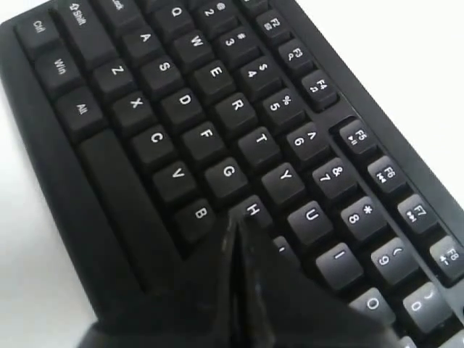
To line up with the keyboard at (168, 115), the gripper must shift left.
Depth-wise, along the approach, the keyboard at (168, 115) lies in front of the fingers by 49 mm.
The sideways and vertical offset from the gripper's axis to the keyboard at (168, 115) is 28 mm left and 38 mm up.
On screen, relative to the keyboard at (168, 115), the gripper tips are lower.
